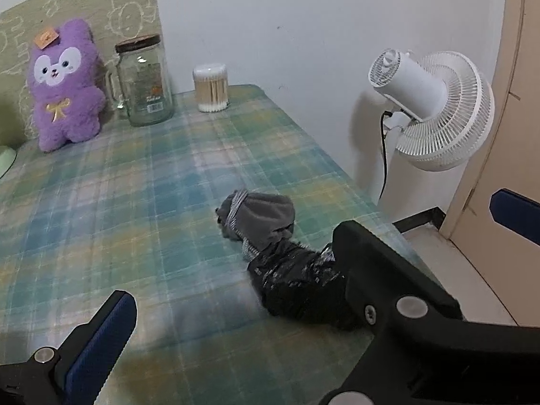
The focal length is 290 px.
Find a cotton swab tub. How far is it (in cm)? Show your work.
Location: (212, 86)
Edge pixels: (194, 90), (228, 87)
Size in the image = sqrt((228 - 194)^2 + (90 - 87)^2) = 34 px
True size: about 5.4 cm
Depth = focal length * true size / size in the image = 290 * 5.4 / 34 = 46.1 cm
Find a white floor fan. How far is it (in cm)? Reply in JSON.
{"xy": [437, 111], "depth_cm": 49.1}
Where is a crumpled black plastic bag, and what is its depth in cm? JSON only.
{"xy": [294, 289], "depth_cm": 17.7}
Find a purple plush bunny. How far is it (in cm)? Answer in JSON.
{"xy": [66, 86], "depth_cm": 36.3}
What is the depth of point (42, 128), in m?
0.378
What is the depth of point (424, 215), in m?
1.174
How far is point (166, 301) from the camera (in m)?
0.205
